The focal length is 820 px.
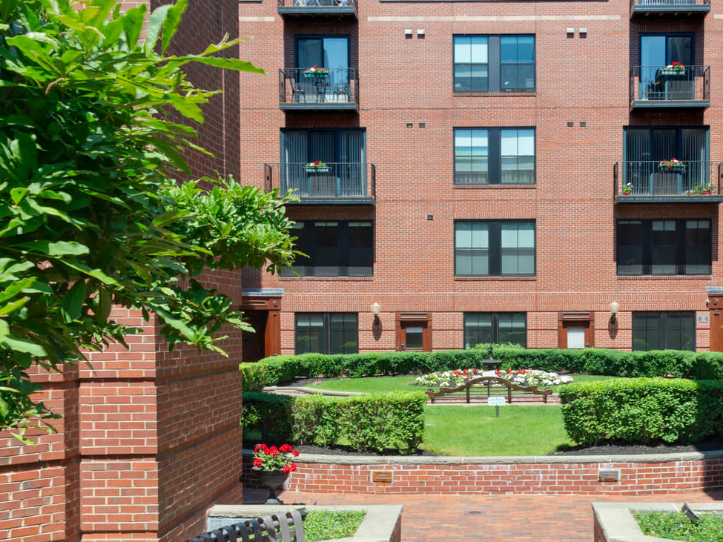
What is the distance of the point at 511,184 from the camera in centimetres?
3110

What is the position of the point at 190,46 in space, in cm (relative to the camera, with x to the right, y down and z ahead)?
(-175, -236, 938)

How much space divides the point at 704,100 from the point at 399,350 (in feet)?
49.0

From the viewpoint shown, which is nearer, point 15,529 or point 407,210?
point 15,529

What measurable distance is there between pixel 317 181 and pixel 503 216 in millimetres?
7238

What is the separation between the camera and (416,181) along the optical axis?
31.8 m

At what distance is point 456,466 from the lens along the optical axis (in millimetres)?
12654

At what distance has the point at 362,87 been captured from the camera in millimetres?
32254

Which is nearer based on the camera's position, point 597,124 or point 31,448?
point 31,448

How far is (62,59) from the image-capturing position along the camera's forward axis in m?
2.98

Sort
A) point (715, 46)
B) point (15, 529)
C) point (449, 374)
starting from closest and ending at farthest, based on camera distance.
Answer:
point (15, 529) < point (449, 374) < point (715, 46)

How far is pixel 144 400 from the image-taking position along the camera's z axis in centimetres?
797

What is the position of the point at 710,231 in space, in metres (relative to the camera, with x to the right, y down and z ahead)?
(13.56, -1.58, 30.72)

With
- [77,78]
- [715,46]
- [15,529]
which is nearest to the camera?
[77,78]

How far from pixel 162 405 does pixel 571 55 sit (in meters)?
26.8

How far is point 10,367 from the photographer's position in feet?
13.2

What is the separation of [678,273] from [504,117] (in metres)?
8.97

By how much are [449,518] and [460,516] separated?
0.67 feet

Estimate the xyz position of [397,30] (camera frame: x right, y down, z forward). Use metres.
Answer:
(1.48, -9.02, 32.23)

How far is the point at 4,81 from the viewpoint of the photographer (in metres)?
2.96

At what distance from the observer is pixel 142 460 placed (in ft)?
26.2

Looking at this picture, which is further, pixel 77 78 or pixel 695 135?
pixel 695 135

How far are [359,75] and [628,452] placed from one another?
884 inches
